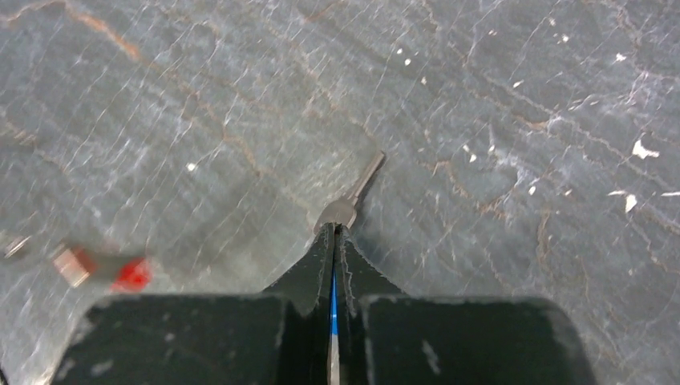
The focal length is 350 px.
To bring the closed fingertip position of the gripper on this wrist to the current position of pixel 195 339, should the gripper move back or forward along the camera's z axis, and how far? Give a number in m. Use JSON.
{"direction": "back", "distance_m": 0.119}

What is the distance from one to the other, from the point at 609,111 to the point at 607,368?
118 millimetres

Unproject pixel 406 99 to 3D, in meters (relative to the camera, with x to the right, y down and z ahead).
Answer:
(0.035, -0.049, 0.180)

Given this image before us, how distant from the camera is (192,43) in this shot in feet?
0.672

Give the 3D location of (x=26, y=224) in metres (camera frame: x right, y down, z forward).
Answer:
(-0.191, 0.019, 0.210)

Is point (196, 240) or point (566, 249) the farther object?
point (196, 240)

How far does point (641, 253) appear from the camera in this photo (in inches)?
6.11

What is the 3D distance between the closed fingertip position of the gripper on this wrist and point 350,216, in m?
0.030

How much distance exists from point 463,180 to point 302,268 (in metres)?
0.108

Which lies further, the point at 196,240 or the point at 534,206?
the point at 196,240

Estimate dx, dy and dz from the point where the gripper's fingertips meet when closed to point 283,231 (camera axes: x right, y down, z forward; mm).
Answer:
(-27, 3, 34)

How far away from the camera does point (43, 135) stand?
0.215m

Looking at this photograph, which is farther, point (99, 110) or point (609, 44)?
point (99, 110)

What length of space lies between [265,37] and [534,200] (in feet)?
0.548

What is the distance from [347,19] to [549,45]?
104 millimetres

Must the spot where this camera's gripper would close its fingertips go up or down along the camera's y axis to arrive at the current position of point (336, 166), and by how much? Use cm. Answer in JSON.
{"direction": "up", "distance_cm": 3.1}

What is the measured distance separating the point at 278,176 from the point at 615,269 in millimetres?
167

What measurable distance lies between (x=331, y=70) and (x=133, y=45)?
0.127 meters

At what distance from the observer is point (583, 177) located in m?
0.162

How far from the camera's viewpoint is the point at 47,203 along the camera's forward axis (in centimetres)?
20.9

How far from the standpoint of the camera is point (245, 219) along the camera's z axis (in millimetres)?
187

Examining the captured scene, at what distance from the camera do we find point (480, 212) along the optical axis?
0.168 metres

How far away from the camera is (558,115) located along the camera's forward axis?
0.548 feet

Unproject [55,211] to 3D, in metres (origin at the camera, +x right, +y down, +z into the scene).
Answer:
(-0.171, 0.011, 0.208)

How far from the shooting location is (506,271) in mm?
163
